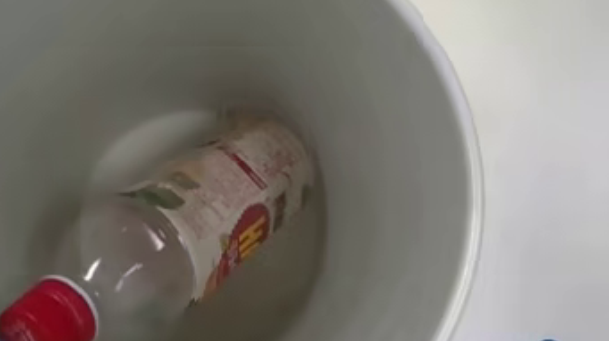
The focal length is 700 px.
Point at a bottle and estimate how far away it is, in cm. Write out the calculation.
Position in the image: (145, 257)
Edges: (123, 192), (188, 305)
Span in pixels = √((188 − 123)² + (305 − 192)²) = 130 px
Physical span ≈ 5.9 cm
Depth = focal length × physical span ÷ span in pixels = 700 × 5.9 ÷ 130 = 31.8 cm
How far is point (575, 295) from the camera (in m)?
0.48
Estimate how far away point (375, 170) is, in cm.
33.4
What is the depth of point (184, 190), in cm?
33.4
